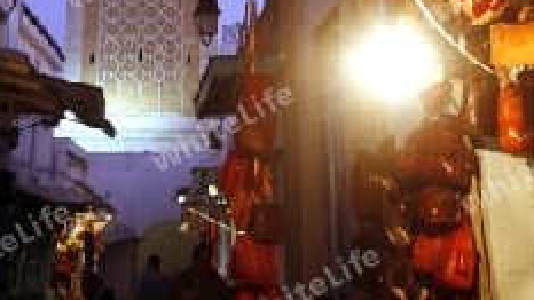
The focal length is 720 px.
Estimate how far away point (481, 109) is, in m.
3.71
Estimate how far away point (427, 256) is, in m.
3.89
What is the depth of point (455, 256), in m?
3.82
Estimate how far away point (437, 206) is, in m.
3.82
